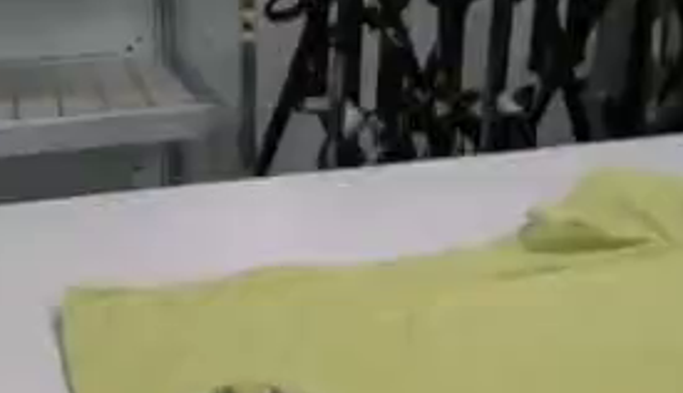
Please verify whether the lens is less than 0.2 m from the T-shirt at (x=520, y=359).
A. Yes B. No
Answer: B. No
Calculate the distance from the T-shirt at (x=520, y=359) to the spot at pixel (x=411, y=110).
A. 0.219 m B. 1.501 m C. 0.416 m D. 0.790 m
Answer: D. 0.790 m
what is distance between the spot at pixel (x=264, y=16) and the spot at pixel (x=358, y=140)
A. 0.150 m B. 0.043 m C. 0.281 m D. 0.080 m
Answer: C. 0.281 m
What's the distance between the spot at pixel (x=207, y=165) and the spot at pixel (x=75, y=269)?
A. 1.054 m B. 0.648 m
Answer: B. 0.648 m
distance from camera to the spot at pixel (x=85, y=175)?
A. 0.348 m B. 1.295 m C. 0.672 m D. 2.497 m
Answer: B. 1.295 m
